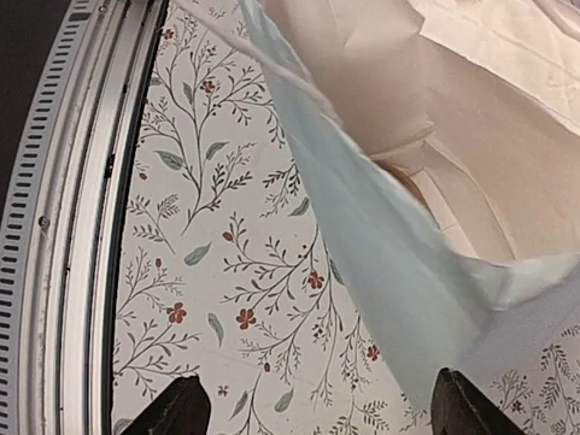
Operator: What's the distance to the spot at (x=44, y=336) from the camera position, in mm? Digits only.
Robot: 331
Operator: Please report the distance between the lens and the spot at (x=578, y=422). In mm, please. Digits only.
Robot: 367
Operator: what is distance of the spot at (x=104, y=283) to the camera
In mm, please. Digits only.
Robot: 354
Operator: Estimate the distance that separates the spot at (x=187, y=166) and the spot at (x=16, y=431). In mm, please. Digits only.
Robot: 320
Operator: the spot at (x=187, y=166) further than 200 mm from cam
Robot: Yes.
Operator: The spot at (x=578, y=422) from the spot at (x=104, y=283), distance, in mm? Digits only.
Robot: 546
